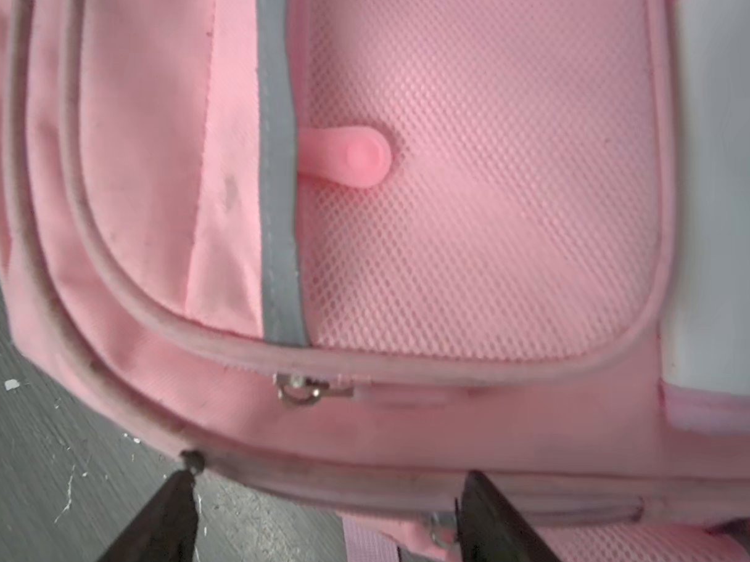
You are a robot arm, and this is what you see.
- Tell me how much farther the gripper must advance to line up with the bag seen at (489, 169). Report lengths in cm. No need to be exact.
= 4
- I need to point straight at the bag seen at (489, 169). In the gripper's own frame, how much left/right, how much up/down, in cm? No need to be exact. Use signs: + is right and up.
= (4, 6)
